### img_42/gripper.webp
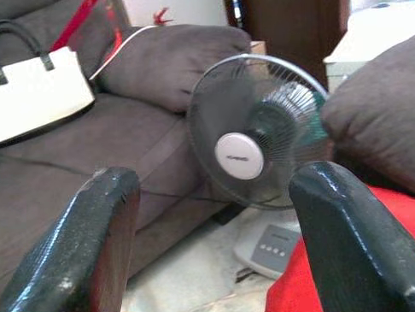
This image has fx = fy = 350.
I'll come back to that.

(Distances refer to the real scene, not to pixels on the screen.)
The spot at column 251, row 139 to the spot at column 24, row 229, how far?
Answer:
roughly 49.4 centimetres
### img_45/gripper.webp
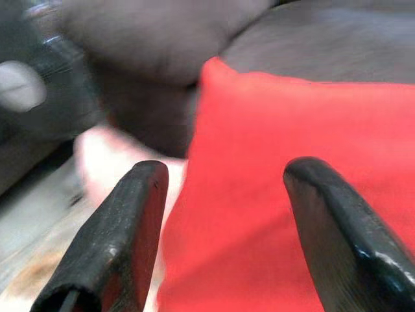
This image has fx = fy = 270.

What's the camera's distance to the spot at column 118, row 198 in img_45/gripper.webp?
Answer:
Close to 6.8 centimetres.
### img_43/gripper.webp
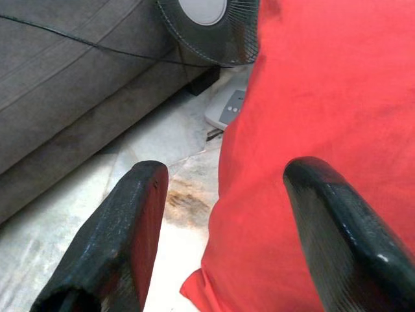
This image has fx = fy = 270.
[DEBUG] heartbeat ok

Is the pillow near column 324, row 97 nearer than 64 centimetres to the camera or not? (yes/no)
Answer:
Yes
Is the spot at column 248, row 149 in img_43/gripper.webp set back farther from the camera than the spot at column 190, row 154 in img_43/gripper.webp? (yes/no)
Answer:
No
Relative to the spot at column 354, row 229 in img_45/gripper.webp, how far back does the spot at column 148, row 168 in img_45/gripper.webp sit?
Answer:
Close to 2.4 centimetres.
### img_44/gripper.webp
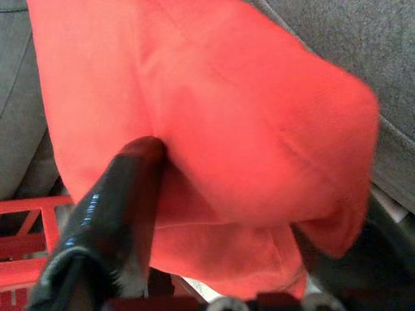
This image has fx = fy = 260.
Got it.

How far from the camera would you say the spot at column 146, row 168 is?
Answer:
Close to 6.8 centimetres.
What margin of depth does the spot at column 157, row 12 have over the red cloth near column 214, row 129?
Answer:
The spot at column 157, row 12 sits 2.2 centimetres further back.
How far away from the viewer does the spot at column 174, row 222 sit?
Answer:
It's about 9.1 centimetres away.
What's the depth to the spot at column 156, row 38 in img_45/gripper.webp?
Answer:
Roughly 41.0 centimetres.
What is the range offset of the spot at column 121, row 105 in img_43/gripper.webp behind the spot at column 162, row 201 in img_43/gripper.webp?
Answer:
About 61.6 centimetres.
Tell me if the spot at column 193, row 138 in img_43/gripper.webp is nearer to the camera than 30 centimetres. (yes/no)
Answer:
No
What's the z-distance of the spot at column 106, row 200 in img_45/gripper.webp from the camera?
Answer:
6.9 centimetres.
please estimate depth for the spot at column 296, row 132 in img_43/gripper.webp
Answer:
About 28.9 centimetres from the camera.
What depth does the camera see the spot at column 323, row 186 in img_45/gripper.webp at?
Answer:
Maybe 7.4 centimetres.
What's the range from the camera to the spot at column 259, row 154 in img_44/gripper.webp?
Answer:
Estimated at 6.1 centimetres.
